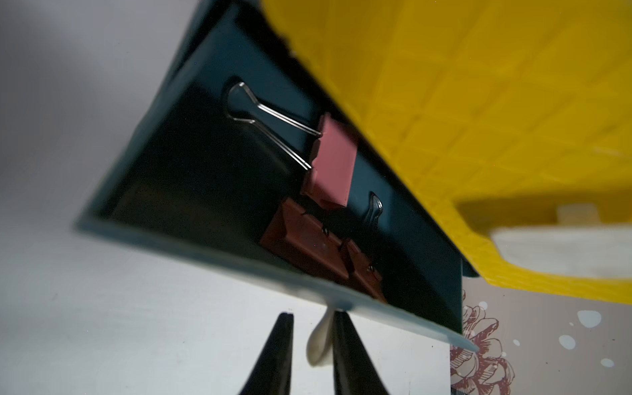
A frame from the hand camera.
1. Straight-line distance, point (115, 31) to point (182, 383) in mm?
roughly 221 mm
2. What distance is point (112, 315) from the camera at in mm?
Approximately 131 mm.
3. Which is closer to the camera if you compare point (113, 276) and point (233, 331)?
That would be point (113, 276).
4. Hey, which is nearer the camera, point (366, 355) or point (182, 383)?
Point (366, 355) is nearer.
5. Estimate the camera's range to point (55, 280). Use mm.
Point (55, 280) sits about 117 mm away.
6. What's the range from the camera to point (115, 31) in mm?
About 142 mm.
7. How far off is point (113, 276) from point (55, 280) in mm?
They're about 23 mm apart.
